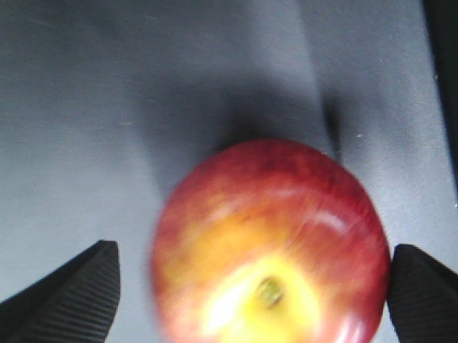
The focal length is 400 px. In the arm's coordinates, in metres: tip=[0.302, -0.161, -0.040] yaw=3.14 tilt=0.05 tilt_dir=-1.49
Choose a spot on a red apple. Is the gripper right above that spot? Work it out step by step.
Red apple: pixel (275, 234)
Going straight down, the gripper lands at: (262, 272)
Gap right in the image ≈ 0.003 m
Gap up in the image ≈ 0.017 m
Image right, in the arm's axes = (cos(yaw), sin(yaw)) = (cos(3.14), sin(3.14)) = (-1.000, 0.002)
Image up, in the arm's axes = (-sin(yaw), cos(yaw)) = (-0.002, -1.000)
Move = gap right × image right + gap up × image up = 0.003 × (-1.000, 0.002) + 0.017 × (-0.002, -1.000) = (-0.003, -0.017) m
Target = tip + move = (0.302, -0.161) + (-0.003, -0.017) = (0.299, -0.178) m
Distance to move = √((-0.003)² + (-0.017)²) = 0.017 m
Lined up (within 0.02 m)? 0.017 < 0.02, so yes
